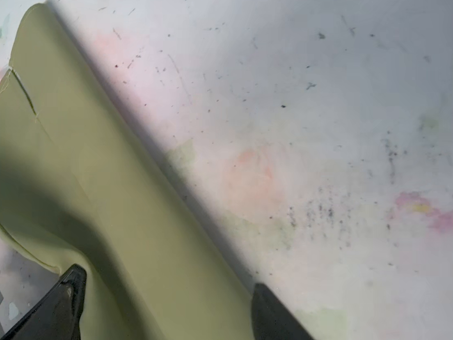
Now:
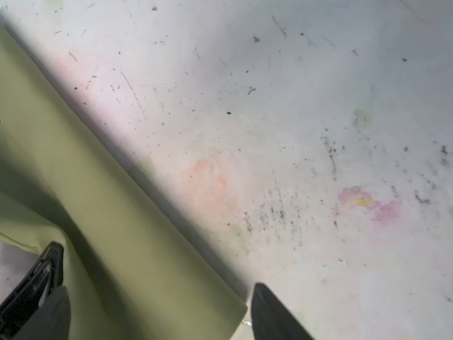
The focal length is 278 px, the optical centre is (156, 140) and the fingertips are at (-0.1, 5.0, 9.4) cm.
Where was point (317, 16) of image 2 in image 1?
[390, 19]
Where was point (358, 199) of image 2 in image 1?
[415, 204]
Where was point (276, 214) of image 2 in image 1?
[325, 212]
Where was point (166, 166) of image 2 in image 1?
[208, 153]
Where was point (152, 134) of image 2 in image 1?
[195, 119]
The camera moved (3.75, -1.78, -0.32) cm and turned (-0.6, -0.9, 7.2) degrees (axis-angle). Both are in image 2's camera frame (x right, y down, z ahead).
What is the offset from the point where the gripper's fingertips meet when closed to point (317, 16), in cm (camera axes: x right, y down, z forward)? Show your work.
Same point in image 1: (390, 19)
Lens distortion: small
Without the rotation = (390, 19) rotated by (0.6, 0.9, -7.2) degrees = (381, -15)
Disparity in x = 381 - 317 = 64 px
Pixels from centre = 381 - 156 = 225 px
Depth = (focal length × move right - pixels from centre × move ahead) / disparity = (278 × 3.75 - 225 × (-0.32)) / 64 = (1042.5 - (-72)) / 64 = 1114.5 / 64 = 17.4 cm
Right of the camera ≈ 10.1 cm
Down from the camera ≈ -7.3 cm
From the fingertips = (right, down, depth) - fingertips = (10.1, -7.3, 17.4) - (-0.1, 5.0, 9.4) = (10.2, -12.3, 8.0) cm
If I closed now, would that point be between the fingertips? no
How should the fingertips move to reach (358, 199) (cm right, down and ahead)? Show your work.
Same point in image 1: (415, 204)
Lens distortion: small
Without the rotation = (415, 204) rotated by (0.6, 0.9, -7.2) degrees = (429, 168)
Disparity in x = 429 - 358 = 71 px
Pixels from centre = 429 - 156 = 273 px
Depth = (focal length × move right - pixels from centre × move ahead) / disparity = (278 × 3.75 - 273 × (-0.32)) / 71 = (1042.5 - (-87.36)) / 71 = 1129.86 / 71 = 15.9 cm
Right of the camera ≈ 11.5 cm
Down from the camera ≈ 3.1 cm
From the fingertips = (right, down, depth) - fingertips = (11.5, 3.1, 15.9) - (-0.1, 5.0, 9.4) = (11.6, -1.9, 6.5) cm
If I closed now, would that point be between the fingertips? no
